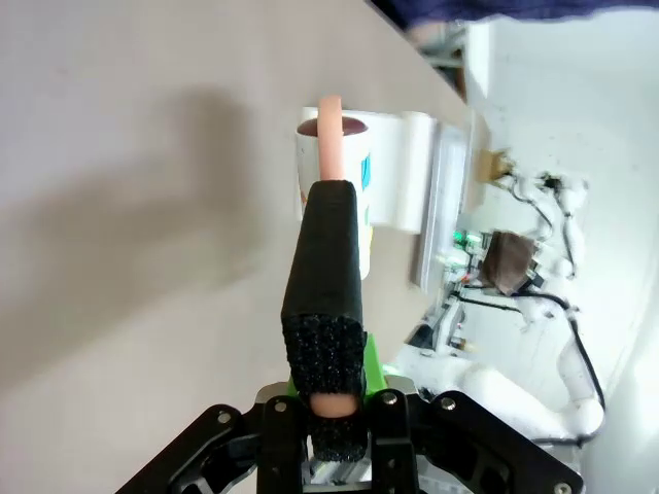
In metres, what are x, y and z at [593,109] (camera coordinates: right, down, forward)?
(2.645, -1.616, 2.952)

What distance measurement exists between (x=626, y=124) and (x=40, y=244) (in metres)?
4.327

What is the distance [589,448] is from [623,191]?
2838 mm

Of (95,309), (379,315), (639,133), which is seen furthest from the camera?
(639,133)

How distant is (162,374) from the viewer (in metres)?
0.223

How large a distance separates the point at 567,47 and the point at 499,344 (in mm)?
3247

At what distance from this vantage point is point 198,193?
0.724ft

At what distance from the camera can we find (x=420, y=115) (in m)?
0.301

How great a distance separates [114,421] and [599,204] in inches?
163.33

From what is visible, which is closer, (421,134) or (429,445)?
(429,445)

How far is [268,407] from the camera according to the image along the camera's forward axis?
0.106 metres

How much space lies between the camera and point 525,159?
3.460 meters

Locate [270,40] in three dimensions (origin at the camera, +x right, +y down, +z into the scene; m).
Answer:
(-0.049, -0.166, 0.236)

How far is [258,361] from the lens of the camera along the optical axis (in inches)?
12.74

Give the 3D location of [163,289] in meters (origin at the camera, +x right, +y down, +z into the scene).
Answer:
(-0.107, 0.014, 0.212)

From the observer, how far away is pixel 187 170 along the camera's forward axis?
0.209 meters

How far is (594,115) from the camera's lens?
2.962 meters

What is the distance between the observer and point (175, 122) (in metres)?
0.190

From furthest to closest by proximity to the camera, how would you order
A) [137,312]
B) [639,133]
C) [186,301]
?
[639,133] → [186,301] → [137,312]

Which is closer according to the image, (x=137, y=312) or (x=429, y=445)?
(x=429, y=445)

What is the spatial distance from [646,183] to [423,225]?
3.707 meters

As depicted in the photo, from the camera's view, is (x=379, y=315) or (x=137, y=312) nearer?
(x=137, y=312)

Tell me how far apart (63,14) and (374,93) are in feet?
1.189
